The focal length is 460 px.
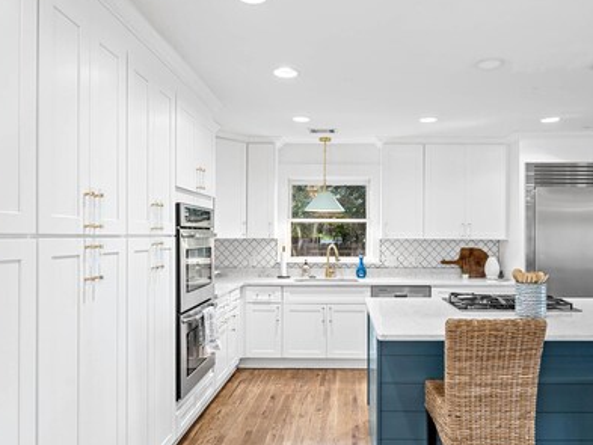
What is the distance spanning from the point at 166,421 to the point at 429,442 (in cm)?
155

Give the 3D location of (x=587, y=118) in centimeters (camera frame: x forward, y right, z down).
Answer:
(395, 267, -95)

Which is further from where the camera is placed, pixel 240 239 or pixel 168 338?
pixel 240 239

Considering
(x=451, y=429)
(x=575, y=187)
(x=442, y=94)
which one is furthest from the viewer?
(x=575, y=187)

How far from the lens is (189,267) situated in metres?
3.12

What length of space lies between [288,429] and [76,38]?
273 cm

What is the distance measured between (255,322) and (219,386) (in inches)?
33.8

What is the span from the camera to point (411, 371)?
95.0 inches

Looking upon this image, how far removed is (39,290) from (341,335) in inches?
136

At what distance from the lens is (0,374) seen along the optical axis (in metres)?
1.48

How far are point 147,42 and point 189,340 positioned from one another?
1.80m

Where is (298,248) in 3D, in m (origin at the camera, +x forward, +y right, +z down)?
(5.47, 0.04, 0.31)

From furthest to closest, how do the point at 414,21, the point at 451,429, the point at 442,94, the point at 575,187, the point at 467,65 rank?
the point at 575,187
the point at 442,94
the point at 467,65
the point at 414,21
the point at 451,429

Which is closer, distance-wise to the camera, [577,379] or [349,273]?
[577,379]

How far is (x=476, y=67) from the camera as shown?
9.23ft

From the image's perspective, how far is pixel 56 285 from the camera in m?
1.77

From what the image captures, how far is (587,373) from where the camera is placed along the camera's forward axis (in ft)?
7.56

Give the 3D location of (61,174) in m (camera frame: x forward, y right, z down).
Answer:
(1.80, -0.86, -0.18)

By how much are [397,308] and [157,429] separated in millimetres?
1569

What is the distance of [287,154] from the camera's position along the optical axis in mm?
5332

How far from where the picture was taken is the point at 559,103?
3.52m

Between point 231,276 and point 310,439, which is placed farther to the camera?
point 231,276

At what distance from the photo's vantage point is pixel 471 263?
5031 millimetres
